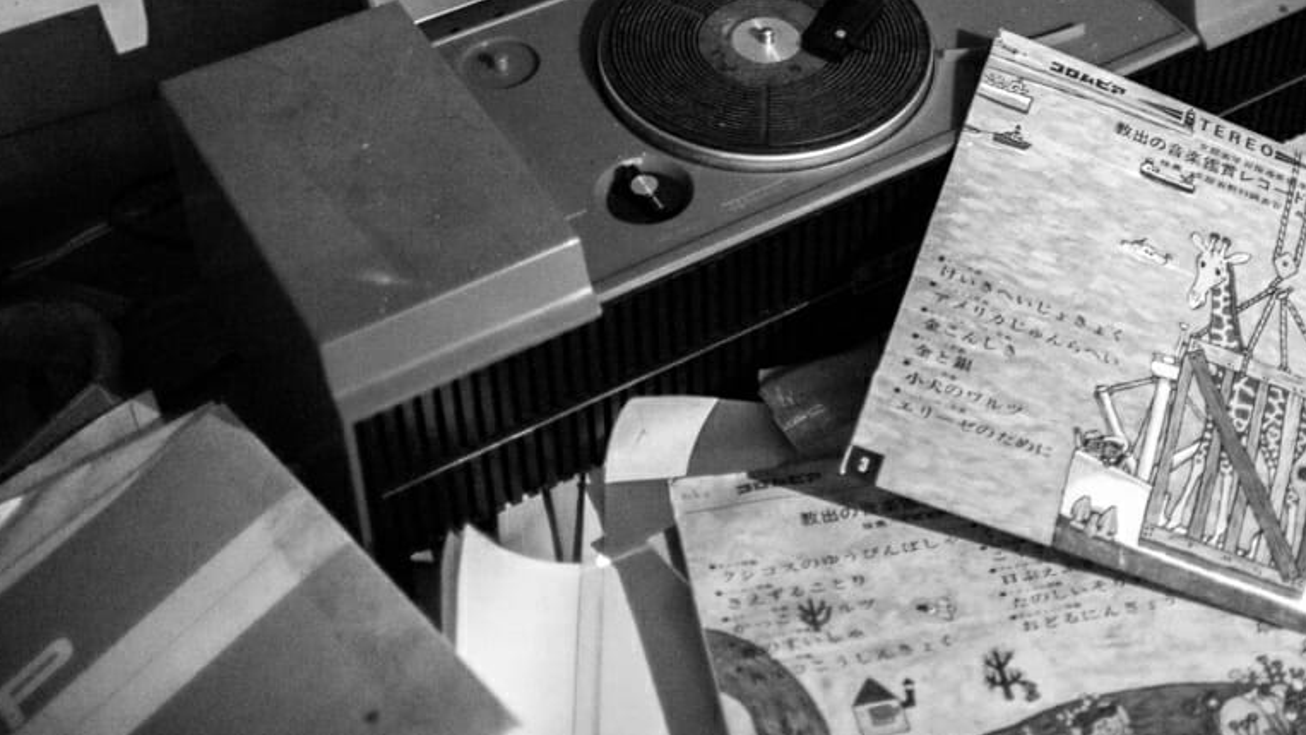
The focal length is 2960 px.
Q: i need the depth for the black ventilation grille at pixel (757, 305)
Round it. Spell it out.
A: five feet
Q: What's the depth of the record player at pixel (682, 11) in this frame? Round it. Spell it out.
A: five feet
